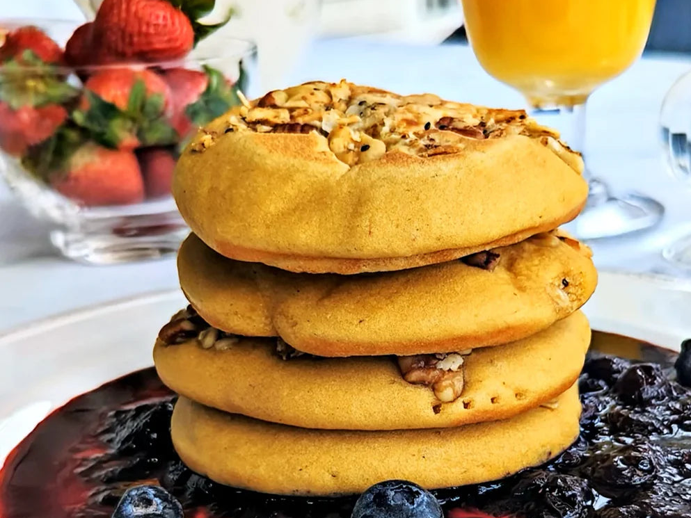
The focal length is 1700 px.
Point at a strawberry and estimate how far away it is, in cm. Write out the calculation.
Pixel: (149, 17)
Endpoints: (94, 23), (227, 19)
Apparent size = sqrt((227 - 94)^2 + (23 - 19)^2) = 133 px
True size ≈ 3.6 cm
Depth = focal length * true size / apparent size = 1700 * 3.6 / 133 = 46.0 cm
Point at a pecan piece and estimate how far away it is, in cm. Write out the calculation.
Pixel: (435, 373)
Endpoints: (398, 362), (465, 382)
Apparent size = sqrt((465 - 398)^2 + (382 - 362)^2) = 70 px
True size ≈ 1.3 cm
Depth = focal length * true size / apparent size = 1700 * 1.3 / 70 = 31.6 cm
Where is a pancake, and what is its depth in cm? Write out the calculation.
Pixel: (374, 382)
Endpoints: (166, 385), (576, 375)
Apparent size = sqrt((576 - 166)^2 + (385 - 375)^2) = 410 px
True size ≈ 7.8 cm
Depth = focal length * true size / apparent size = 1700 * 7.8 / 410 = 32.3 cm
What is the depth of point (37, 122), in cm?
45.9
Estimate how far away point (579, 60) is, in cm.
48.8
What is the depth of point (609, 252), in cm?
47.2
